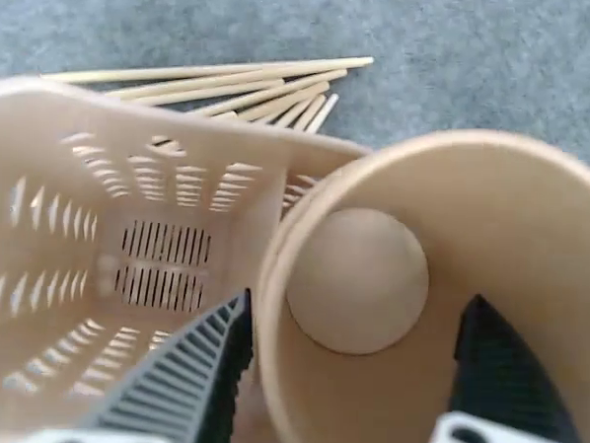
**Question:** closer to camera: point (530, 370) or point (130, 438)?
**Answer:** point (130, 438)

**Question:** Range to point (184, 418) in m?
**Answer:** around 0.081 m

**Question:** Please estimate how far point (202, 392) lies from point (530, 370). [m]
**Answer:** around 0.066 m

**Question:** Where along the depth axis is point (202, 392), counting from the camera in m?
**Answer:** around 0.087 m

